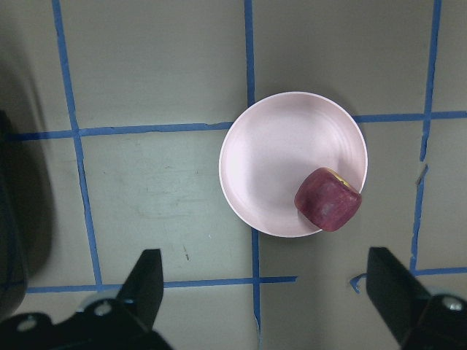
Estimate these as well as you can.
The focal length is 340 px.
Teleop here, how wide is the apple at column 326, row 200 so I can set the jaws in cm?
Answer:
7.2 cm
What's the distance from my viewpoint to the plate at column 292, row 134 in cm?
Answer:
46.3 cm
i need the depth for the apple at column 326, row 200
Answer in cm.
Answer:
41.2 cm
